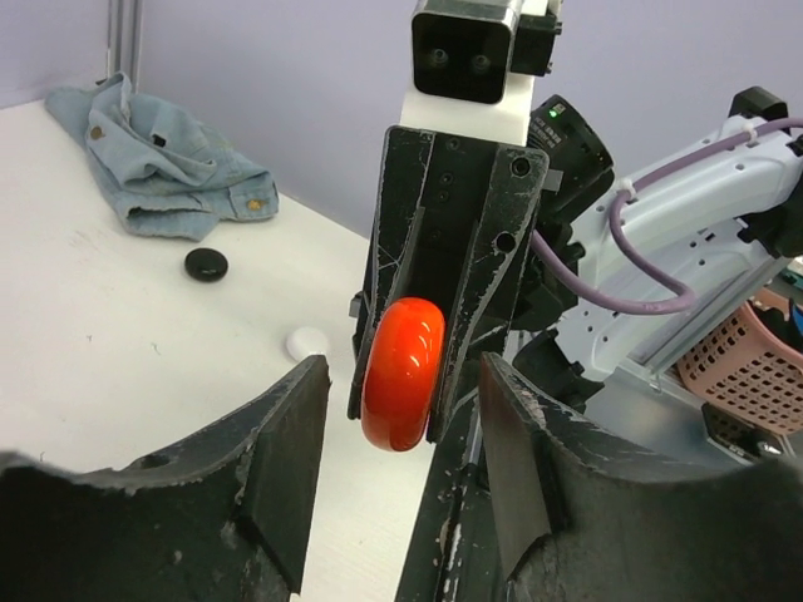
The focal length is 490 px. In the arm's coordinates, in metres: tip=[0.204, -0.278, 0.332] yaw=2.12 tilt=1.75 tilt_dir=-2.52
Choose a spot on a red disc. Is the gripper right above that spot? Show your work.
Red disc: at (408, 341)
Spot straight below the gripper: (401, 363)
Offset right in the picture ≈ -0.002 m
Offset up in the picture ≈ 0.000 m
Picture right, in the arm's axes = (cos(yaw), sin(yaw)) = (cos(2.12), sin(2.12)) = (-0.522, 0.853)
Picture up, in the arm's axes = (-sin(yaw), cos(yaw)) = (-0.853, -0.522)
Move = offset right * picture right + offset up * picture up = -0.002 * (-0.522, 0.853) + 0.000 * (-0.853, -0.522) = (0.001, -0.002) m
Target = tip + move = (0.204, -0.278) + (0.001, -0.002) = (0.205, -0.280) m
Distance to move = sqrt(0.001^2 + (-0.002)^2) = 0.002 m
Lined up (within 0.02 m)? 0.002 < 0.02, so yes
